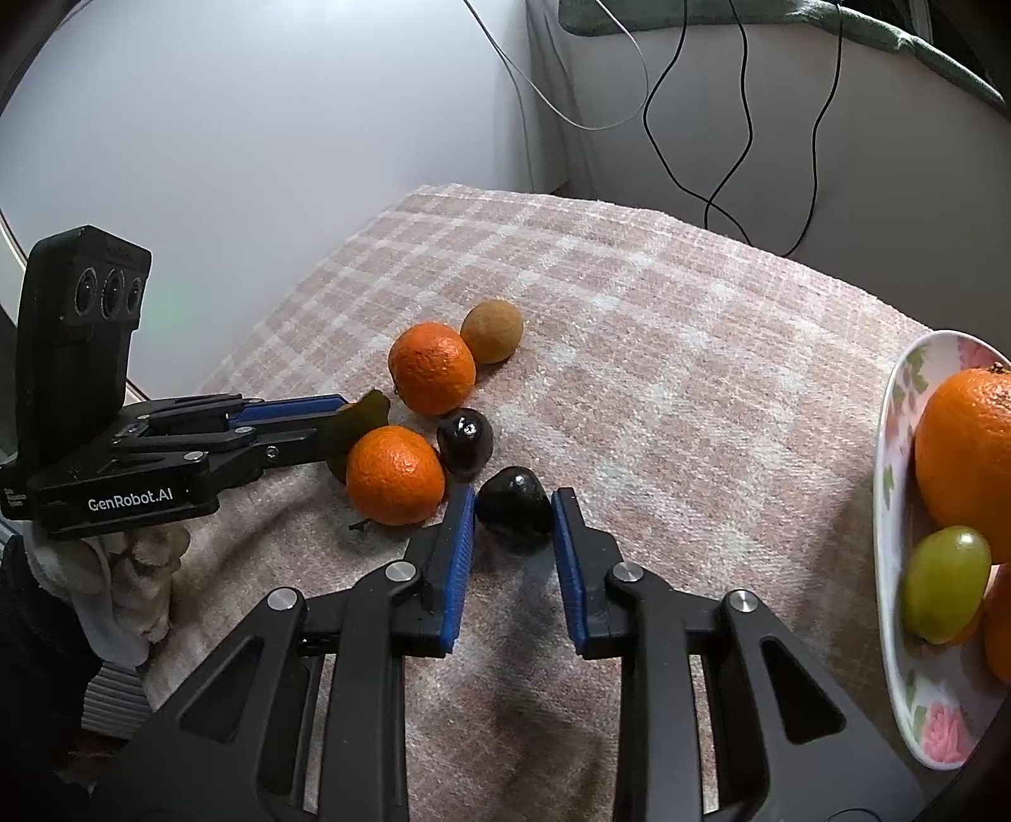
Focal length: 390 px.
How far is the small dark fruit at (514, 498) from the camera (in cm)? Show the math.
Actual size ≈ 2.0 cm
Endpoints: (513, 531), (515, 466)
Size in the image = √((515 − 513)² + (531 − 466)²) = 65 px
Distance = focal length × actual size ÷ size in the image = 390 × 2.0 ÷ 65 = 12.0 cm
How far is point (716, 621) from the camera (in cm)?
6.3
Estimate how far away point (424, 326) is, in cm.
15.8
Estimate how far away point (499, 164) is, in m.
0.440
